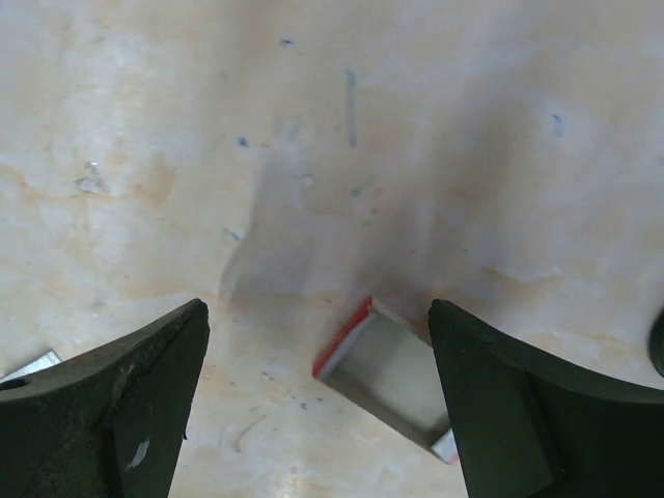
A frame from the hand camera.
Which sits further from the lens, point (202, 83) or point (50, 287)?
point (50, 287)
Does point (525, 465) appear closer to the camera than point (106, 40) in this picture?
yes
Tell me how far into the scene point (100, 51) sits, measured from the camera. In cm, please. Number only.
13.8
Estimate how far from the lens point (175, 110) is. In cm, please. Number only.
14.1
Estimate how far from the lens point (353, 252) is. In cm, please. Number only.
14.9
